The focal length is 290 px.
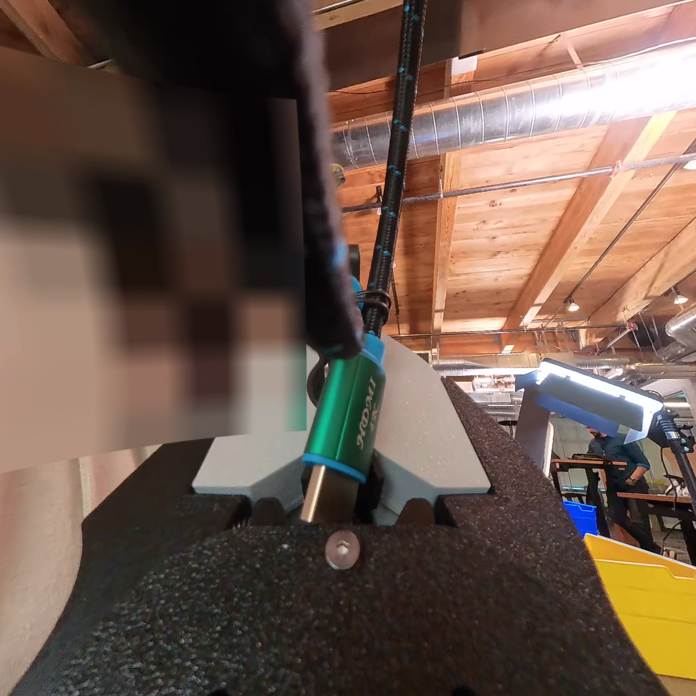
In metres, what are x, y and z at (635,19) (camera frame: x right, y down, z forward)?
(1.695, -1.938, 1.720)

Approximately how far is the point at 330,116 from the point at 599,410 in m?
2.600

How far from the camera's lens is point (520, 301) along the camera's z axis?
14.177 feet

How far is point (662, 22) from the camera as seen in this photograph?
5.618ft

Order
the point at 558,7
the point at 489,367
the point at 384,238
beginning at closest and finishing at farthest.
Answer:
the point at 384,238
the point at 558,7
the point at 489,367

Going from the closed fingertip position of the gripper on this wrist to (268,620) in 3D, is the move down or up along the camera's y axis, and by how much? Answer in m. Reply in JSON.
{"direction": "down", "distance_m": 0.048}

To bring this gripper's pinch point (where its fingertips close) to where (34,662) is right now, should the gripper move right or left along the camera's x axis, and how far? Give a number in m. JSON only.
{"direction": "left", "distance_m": 0.043}

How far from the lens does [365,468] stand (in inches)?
2.40

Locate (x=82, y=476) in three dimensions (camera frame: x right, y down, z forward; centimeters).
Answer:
(-18.2, 8.8, 20.1)

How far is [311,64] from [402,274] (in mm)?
4202

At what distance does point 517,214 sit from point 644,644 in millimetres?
3511

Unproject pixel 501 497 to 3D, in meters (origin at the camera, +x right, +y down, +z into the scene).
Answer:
(0.033, 0.032, 0.062)

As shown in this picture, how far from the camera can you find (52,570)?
0.172 metres

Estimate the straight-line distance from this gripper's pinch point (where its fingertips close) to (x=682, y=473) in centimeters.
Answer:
107.6

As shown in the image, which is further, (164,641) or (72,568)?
(72,568)

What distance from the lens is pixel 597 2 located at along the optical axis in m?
1.051

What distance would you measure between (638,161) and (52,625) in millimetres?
3341

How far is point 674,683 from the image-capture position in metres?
0.303

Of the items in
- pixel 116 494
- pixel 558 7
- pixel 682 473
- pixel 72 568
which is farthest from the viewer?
pixel 558 7

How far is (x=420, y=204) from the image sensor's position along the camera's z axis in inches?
117.30

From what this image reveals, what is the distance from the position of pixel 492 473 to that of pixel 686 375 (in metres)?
6.294

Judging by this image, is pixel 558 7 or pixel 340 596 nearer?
pixel 340 596

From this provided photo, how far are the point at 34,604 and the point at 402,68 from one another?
0.993ft

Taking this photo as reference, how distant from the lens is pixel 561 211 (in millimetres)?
2957

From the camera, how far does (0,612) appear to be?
0.150m

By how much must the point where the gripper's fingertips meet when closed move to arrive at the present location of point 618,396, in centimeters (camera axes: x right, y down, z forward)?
(71.2, 13.5, 62.2)

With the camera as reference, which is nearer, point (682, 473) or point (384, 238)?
point (384, 238)
